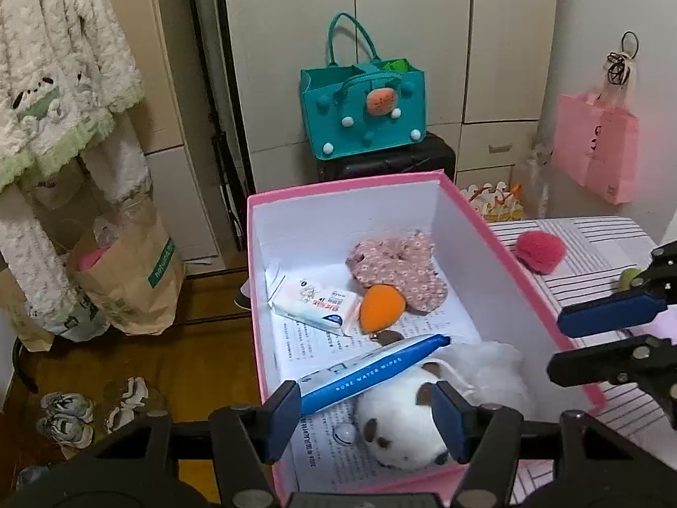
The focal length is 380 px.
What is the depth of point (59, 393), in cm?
94.2
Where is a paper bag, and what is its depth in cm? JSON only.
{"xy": [128, 276], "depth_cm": 86.1}
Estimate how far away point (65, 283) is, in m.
0.655
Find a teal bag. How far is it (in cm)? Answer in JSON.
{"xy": [366, 112], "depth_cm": 82.5}
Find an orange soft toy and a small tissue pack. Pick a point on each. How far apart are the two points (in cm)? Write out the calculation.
Orange soft toy: at (381, 309), depth ≈ 36.0 cm
Small tissue pack: at (315, 304), depth ≈ 37.1 cm
Gap across the image ≈ 6.4 cm
Depth gap = 37.1 - 36.0 = 1.1 cm
Distance = √(gap across the image² + depth gap²) = √(6.4² + 1.1²) = 6.5 cm
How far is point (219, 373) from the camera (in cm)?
109.1
